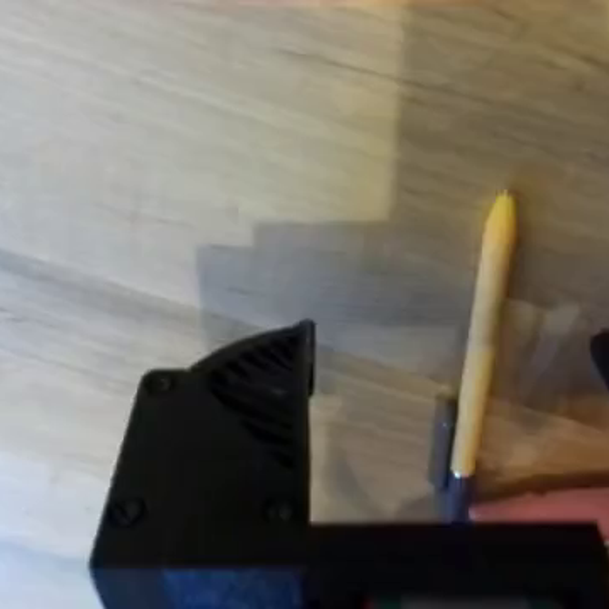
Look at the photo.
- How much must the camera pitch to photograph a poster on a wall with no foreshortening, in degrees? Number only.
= 68
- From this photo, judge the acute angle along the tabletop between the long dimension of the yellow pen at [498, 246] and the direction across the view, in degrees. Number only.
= 88
